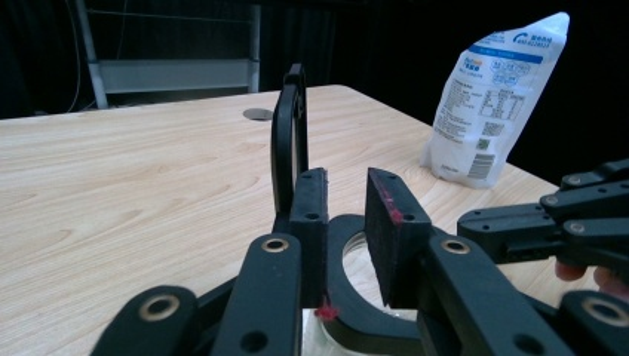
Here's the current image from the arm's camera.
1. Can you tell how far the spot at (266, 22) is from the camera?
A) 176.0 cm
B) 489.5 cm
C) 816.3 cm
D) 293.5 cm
A
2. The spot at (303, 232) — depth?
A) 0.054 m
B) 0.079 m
B
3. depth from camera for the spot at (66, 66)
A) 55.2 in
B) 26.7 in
A
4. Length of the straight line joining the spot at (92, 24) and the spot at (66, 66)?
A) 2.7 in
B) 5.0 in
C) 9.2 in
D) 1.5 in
C
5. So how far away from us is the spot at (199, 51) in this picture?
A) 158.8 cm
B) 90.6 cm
A
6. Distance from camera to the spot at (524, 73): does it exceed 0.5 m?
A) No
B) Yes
A
